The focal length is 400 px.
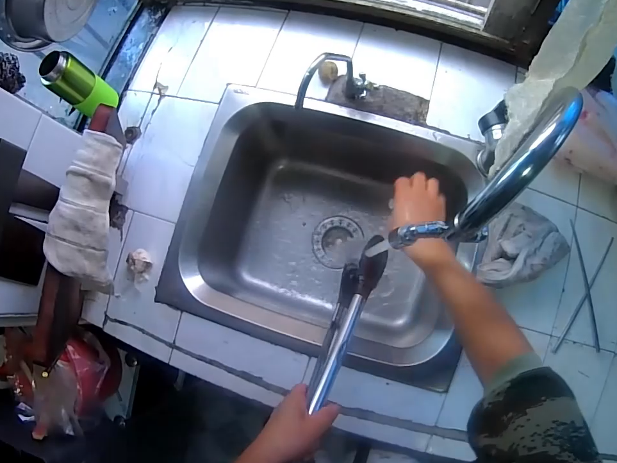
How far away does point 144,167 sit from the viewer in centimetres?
68.4

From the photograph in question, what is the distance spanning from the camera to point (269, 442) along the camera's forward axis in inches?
14.19

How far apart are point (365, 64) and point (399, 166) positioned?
0.227 m

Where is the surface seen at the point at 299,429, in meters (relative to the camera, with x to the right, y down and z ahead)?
(-0.011, 0.209, 0.381)

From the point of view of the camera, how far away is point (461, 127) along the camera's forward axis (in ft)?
2.031

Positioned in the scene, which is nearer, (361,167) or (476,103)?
(476,103)

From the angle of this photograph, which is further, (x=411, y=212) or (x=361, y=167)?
(x=361, y=167)

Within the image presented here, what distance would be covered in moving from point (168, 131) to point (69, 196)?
12.18 inches

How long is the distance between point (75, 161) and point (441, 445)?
26.57 inches

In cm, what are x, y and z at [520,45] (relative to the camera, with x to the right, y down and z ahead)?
(35.9, -32.4, 55.2)

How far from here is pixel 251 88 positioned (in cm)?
67.5

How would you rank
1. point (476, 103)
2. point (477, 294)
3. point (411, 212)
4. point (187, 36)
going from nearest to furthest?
point (477, 294) → point (411, 212) → point (476, 103) → point (187, 36)

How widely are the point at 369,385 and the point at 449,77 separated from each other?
1.782 feet

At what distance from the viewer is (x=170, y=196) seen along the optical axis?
66.5 cm

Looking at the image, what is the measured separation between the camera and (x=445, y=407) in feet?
1.835

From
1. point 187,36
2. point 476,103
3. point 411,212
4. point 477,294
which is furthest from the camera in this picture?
point 187,36

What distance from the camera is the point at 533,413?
0.279 metres

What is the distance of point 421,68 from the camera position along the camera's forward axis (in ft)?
2.114

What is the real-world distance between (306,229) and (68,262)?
1.706ft

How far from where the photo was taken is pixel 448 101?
635 millimetres

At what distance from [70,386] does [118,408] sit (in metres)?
0.214

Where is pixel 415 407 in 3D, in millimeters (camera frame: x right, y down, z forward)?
(171, 279, 570)
